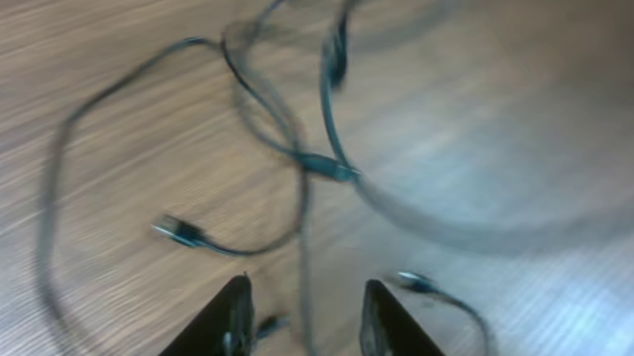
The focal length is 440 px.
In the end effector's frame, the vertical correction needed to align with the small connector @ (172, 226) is 10.8 centimetres down.
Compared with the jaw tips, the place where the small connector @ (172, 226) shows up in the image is higher.
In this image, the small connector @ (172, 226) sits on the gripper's left.
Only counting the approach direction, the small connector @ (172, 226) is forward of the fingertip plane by 17.0 centimetres.
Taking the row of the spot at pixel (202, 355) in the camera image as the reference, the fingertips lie above it.
